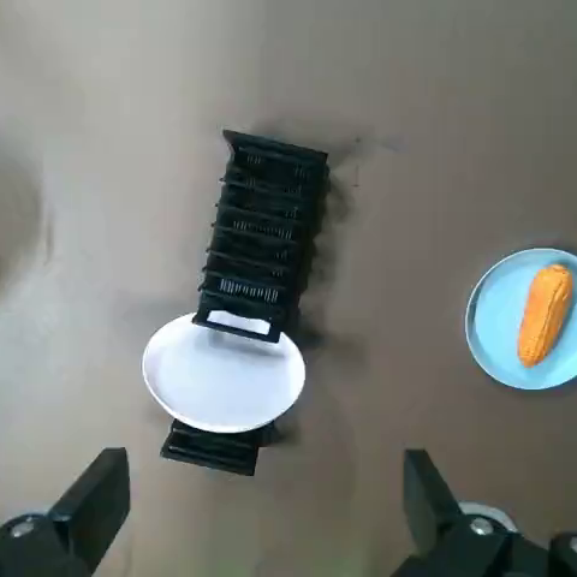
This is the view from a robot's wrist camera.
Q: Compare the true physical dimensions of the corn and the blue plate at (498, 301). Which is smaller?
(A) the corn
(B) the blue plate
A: (A) the corn
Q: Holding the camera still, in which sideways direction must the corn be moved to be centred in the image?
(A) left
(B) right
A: (A) left
